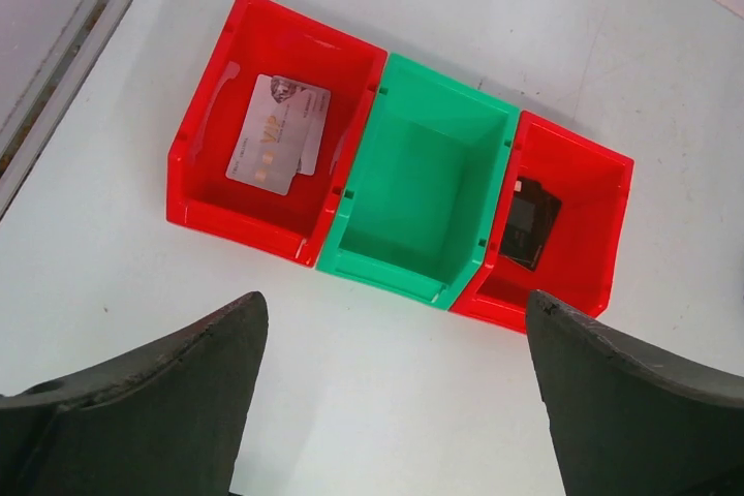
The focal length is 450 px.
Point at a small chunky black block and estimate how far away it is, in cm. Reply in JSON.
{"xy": [530, 221], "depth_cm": 45.1}
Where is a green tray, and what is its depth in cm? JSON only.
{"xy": [368, 221], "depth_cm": 41.4}
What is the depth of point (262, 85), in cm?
40.1
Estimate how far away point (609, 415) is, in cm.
9.2
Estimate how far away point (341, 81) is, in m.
0.398
